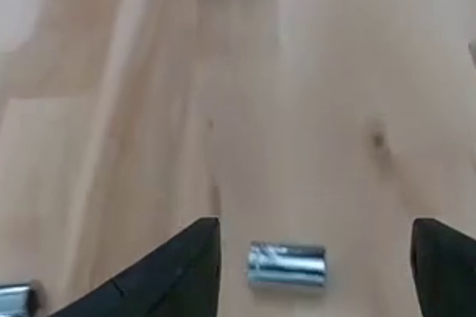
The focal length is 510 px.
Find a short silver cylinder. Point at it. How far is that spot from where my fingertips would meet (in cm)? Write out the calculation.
Where the fingertips would meet: pixel (318, 235), depth ≈ 10.9 cm
Short silver cylinder: pixel (284, 264), depth ≈ 17.2 cm
Ahead = object depth − fingertip depth = 17.2 − 10.9 = 6.3 cm
Right of the fingertips ≈ -0.5 cm
Down from the fingertips ≈ 2.1 cm
Straight-line distance = √(ahead² + right² + down²) = √(6.3² + (-0.5)² + 2.1²) = 6.7 cm
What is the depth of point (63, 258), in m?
0.192
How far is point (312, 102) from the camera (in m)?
0.229
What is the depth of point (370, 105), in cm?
22.5
